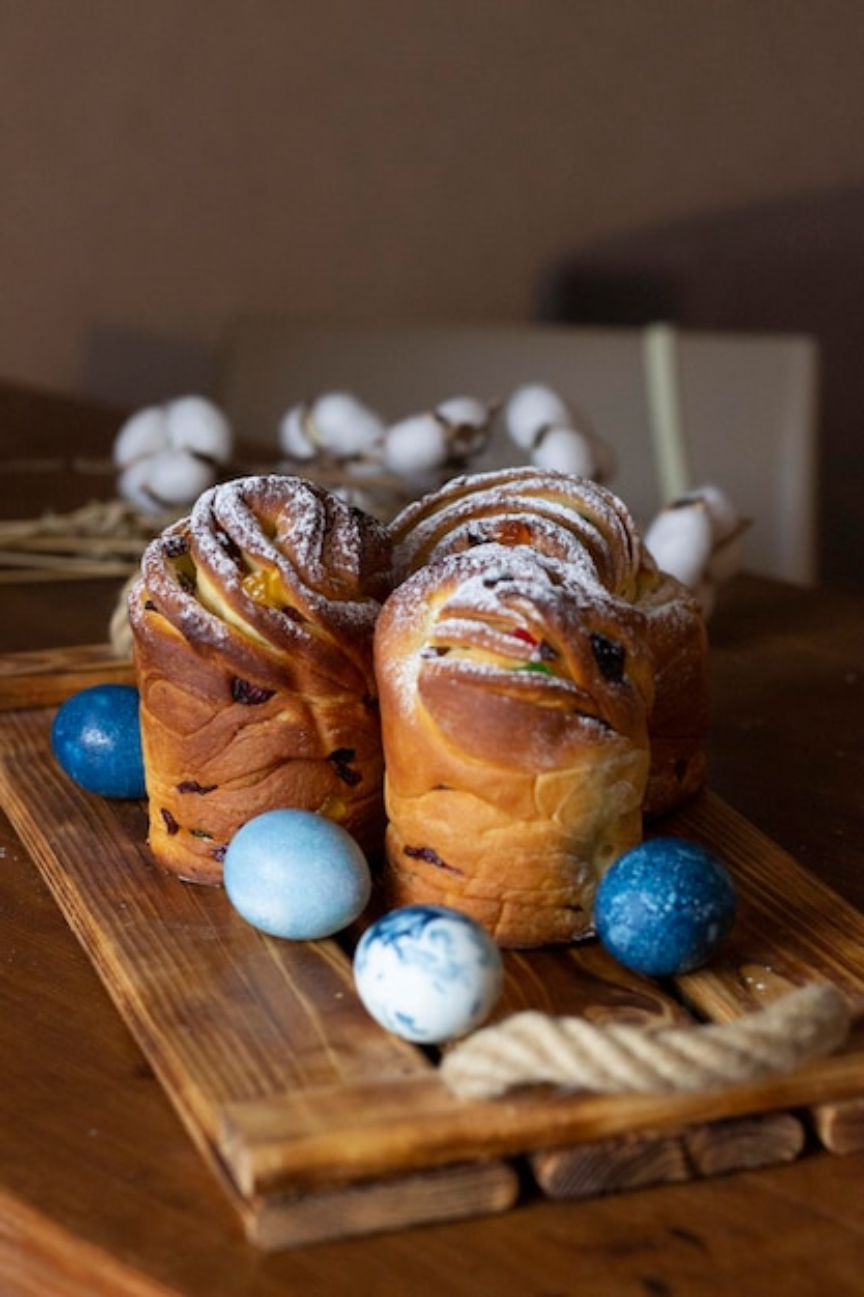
Width-wise, the light blue egg at (427, 972) comes in at 46 mm.
Width-wise, the dark blue egg at (666, 906) comes in at 48 mm.
Measured point to point, the dark blue egg at (666, 906) and the twisted rope at (647, 1051) are 95 mm apart.
